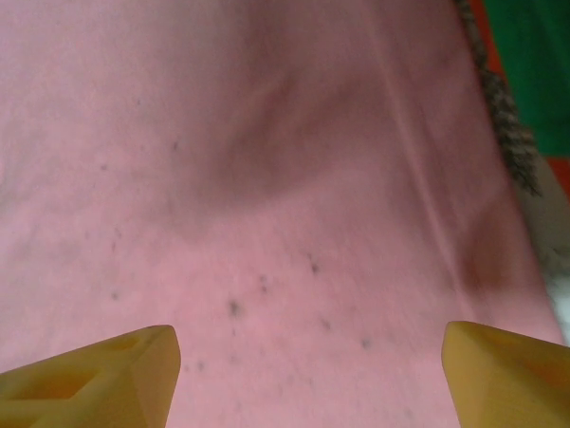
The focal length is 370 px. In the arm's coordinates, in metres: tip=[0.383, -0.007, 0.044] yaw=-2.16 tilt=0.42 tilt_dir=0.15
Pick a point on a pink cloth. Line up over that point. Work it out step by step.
Pink cloth: pixel (249, 161)
Going straight down, the gripper lands at: (335, 297)
Offset right in the image ≈ -0.027 m
Offset up in the image ≈ 0.044 m
Image right, in the arm's axes = (cos(yaw), sin(yaw)) = (cos(-2.16), sin(-2.16)) = (-0.556, -0.831)
Image up, in the arm's axes = (-sin(yaw), cos(yaw)) = (0.831, -0.556)
Move = offset right × image right + offset up × image up = -0.027 × (-0.556, -0.831) + 0.044 × (0.831, -0.556) = (0.052, -0.002) m
New position = tip + move = (0.383, -0.007) + (0.052, -0.002) = (0.435, -0.009) m
Length of the move = √(0.052² + (-0.002)²) = 0.052 m
Lined up before moving (within 0.02 m)? 0.052 ≥ 0.02, so no
